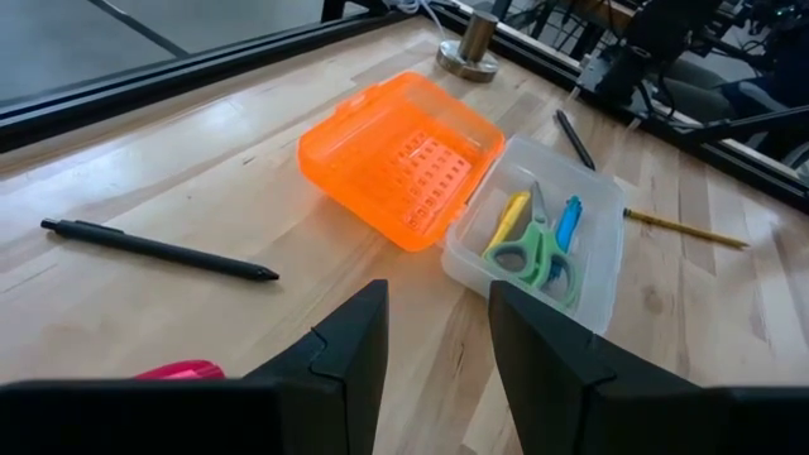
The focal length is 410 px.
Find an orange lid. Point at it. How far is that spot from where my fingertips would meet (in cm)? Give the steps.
Where the fingertips would meet: pixel (445, 302), depth ≈ 11.0 cm
Orange lid: pixel (397, 156), depth ≈ 40.2 cm
Forward = object depth − fingertip depth = 40.2 − 11.0 = 29.2 cm
Right of the fingertips ≈ -2.0 cm
Down from the fingertips ≈ -9.3 cm
Distance = √(forward² + right² + down²) = √(29.2² + (-2.0)² + (-9.3)²) = 30.7 cm
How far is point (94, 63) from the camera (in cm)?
181.7
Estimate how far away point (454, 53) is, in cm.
61.1
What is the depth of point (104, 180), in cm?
29.2
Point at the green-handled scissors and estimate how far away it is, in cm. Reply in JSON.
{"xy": [523, 257], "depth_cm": 33.3}
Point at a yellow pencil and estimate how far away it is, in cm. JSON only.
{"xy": [705, 234], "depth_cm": 48.0}
